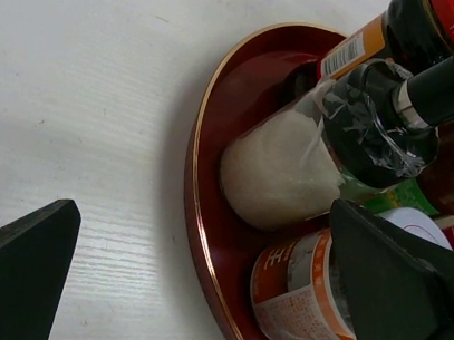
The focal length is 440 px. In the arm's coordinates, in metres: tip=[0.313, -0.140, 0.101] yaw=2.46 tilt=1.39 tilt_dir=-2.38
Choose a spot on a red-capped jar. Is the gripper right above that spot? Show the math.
Red-capped jar: pixel (445, 15)
Where the gripper would land: (106, 261)
Gap right in the image ≈ 0.111 m
Gap up in the image ≈ 0.109 m
Image right, in the arm's axes = (cos(yaw), sin(yaw)) = (cos(2.46), sin(2.46)) = (-0.777, 0.630)
Image up, in the arm's axes = (-sin(yaw), cos(yaw)) = (-0.630, -0.777)
Move = gap right * image right + gap up * image up = 0.111 * (-0.777, 0.630) + 0.109 * (-0.630, -0.777) = (-0.155, -0.015) m
New position = tip + move = (0.313, -0.140) + (-0.155, -0.015) = (0.158, -0.155) m
Length of the move = sqrt((-0.155)^2 + (-0.015)^2) = 0.156 m
Lined up (within 0.02 m)? 0.156 >= 0.02, so no
